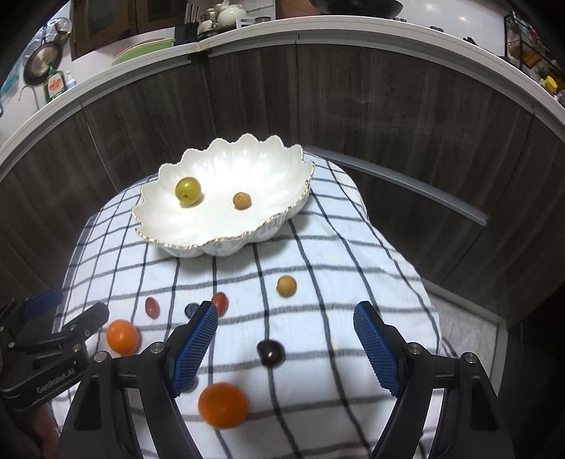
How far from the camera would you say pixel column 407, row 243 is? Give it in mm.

Pixel column 407, row 243 sits about 613 millimetres away.

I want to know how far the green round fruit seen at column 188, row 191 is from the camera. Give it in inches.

It's about 13.2 inches away.

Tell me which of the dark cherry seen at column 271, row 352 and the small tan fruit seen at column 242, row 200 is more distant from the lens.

The small tan fruit is farther.

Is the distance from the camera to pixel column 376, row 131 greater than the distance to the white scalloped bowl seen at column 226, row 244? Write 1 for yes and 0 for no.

1

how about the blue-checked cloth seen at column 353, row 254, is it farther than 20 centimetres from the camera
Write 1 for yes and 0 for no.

1

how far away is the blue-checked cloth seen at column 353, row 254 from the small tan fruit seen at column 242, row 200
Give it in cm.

Best guess: 17.9 centimetres.

